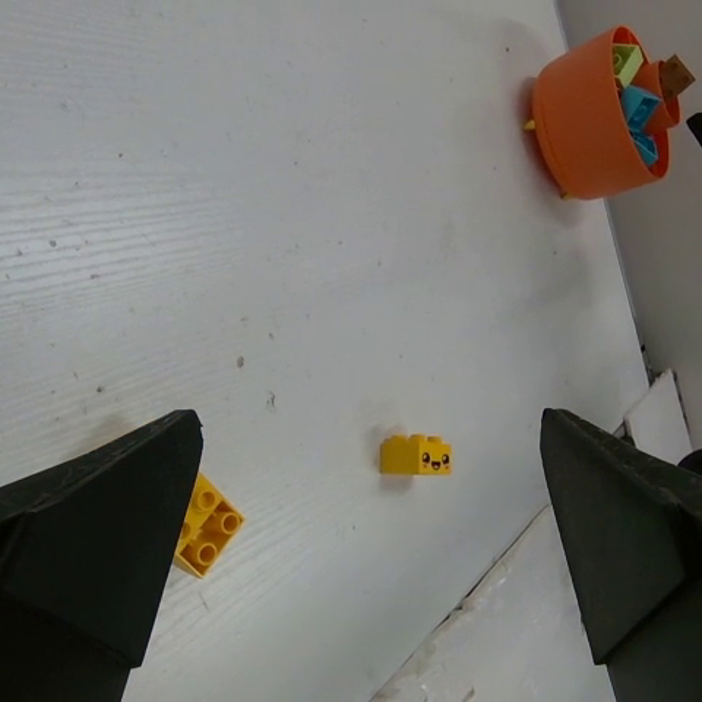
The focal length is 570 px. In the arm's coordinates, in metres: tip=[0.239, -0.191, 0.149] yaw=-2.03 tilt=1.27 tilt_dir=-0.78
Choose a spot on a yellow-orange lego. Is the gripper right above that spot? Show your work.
Yellow-orange lego: at (211, 522)
Where the gripper would land: (137, 453)
Error right in the image: about 0.028 m
Error up in the image: about -0.030 m
Image right, in the arm's axes = (cos(yaw), sin(yaw)) = (cos(-2.03), sin(-2.03)) = (-0.443, -0.896)
Image up, in the arm's axes = (-sin(yaw), cos(yaw)) = (0.896, -0.443)
Move = error right * image right + error up * image up = 0.028 * (-0.443, -0.896) + (-0.030) * (0.896, -0.443) = (-0.039, -0.012) m
New position = tip + move = (0.239, -0.191) + (-0.039, -0.012) = (0.200, -0.203) m
Length of the move = sqrt((-0.039)^2 + (-0.012)^2) = 0.041 m
Lined up (within 0.02 m)? 0.041 >= 0.02, so no
